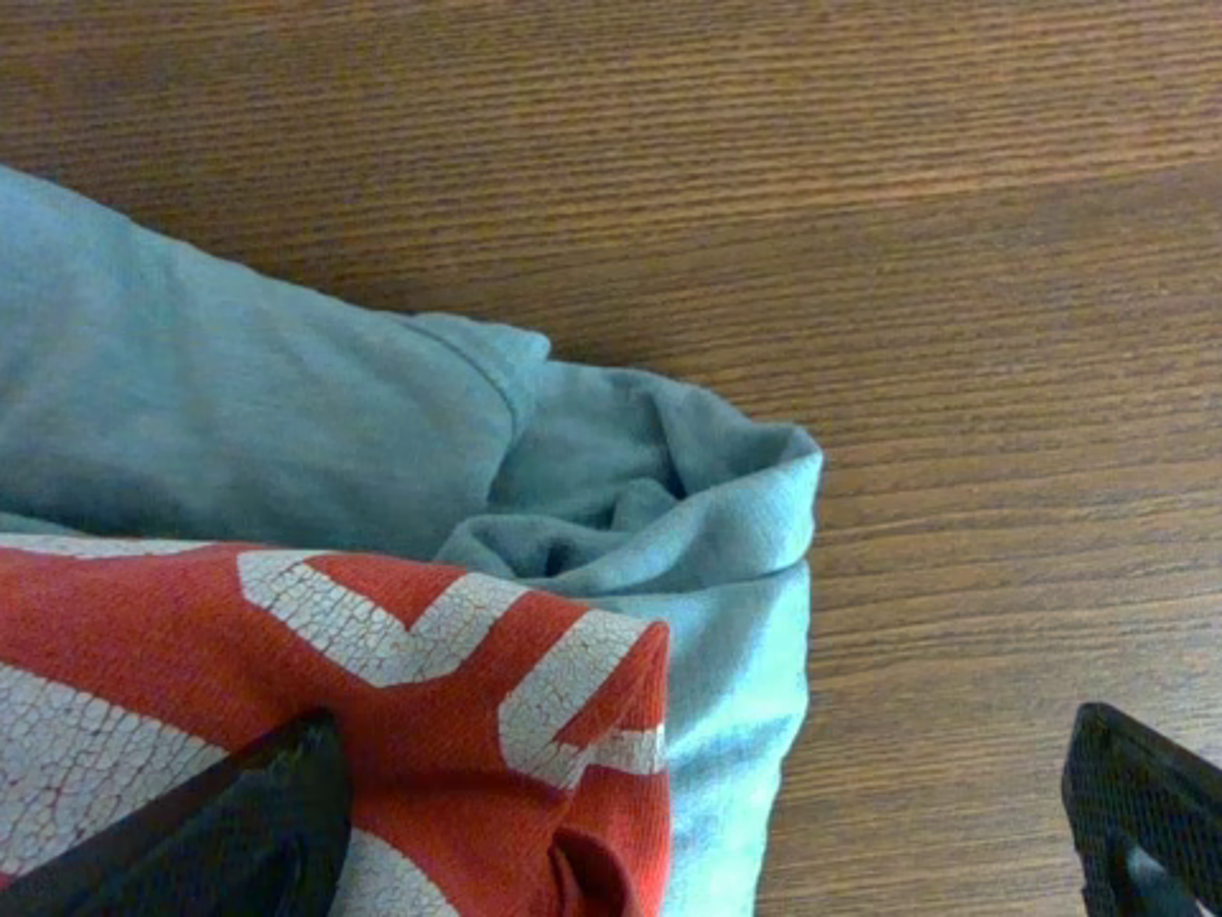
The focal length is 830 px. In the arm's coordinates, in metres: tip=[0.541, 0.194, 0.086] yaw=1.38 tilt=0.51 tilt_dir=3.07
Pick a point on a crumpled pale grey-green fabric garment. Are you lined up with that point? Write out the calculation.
Crumpled pale grey-green fabric garment: pixel (202, 411)
Where the gripper would land: (720, 690)
Error right in the image ≈ -0.087 m
Error up in the image ≈ 0.043 m
Image right, in the arm's axes = (cos(yaw), sin(yaw)) = (cos(1.38), sin(1.38)) = (0.190, 0.982)
Image up, in the arm's axes = (-sin(yaw), cos(yaw)) = (-0.982, 0.190)
Move = error right · image right + error up · image up = -0.087 · (0.190, 0.982) + 0.043 · (-0.982, 0.190) = (-0.059, -0.077) m
Target = tip + move = (0.541, 0.194) + (-0.059, -0.077) = (0.482, 0.117) m
Length of the move = √((-0.059)² + (-0.077)²) = 0.097 m
Lined up (within 0.02 m)? 0.097 ≥ 0.02, so no
